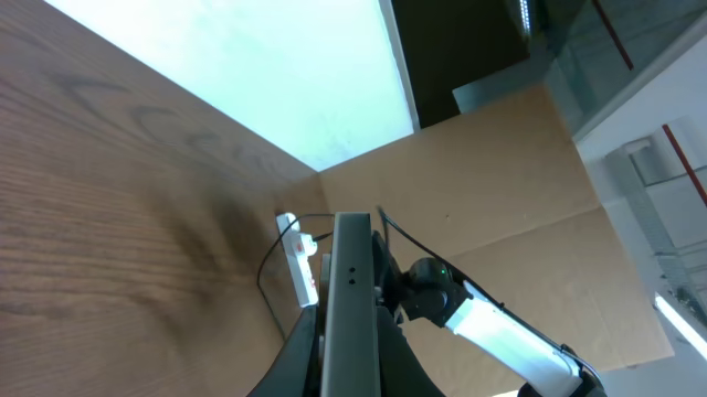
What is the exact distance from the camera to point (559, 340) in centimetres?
95.4

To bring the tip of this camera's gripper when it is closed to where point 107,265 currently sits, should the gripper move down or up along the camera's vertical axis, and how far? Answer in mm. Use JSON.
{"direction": "down", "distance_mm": 34}

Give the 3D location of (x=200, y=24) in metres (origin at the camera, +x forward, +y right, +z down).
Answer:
(0.494, -0.216, -0.242)

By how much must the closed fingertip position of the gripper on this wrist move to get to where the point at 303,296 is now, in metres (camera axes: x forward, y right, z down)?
(0.657, -0.110, 0.170)

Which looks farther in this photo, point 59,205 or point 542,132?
point 542,132

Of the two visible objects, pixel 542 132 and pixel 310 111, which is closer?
pixel 310 111

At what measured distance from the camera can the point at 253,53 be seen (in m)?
0.581

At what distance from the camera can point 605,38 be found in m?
2.621

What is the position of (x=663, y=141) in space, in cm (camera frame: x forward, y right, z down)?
(253.6, 219.4, -40.9)

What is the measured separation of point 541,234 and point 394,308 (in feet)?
2.413

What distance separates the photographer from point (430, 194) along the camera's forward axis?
3.615 ft

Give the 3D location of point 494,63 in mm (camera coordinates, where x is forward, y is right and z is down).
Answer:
(1044, 403, -397)

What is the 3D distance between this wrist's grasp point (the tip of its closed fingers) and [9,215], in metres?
0.344

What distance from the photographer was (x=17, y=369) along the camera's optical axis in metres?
0.262

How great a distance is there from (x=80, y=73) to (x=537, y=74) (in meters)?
1.106

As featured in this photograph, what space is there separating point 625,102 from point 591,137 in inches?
22.13

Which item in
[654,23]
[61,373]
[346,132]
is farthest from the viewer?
[654,23]

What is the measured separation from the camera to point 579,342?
94.2cm

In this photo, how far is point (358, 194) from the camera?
1170mm

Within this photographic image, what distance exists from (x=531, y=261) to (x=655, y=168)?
95.19 inches

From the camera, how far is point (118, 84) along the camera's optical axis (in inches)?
18.21

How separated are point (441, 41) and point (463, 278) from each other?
0.617m

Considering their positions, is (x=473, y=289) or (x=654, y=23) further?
(x=654, y=23)

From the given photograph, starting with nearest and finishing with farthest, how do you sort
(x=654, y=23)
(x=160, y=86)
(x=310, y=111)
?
(x=160, y=86) → (x=310, y=111) → (x=654, y=23)

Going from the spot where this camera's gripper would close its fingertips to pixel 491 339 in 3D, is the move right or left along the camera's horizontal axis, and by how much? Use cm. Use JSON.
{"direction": "right", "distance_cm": 16.8}

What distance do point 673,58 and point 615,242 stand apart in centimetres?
89.9

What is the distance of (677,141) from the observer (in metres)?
2.459
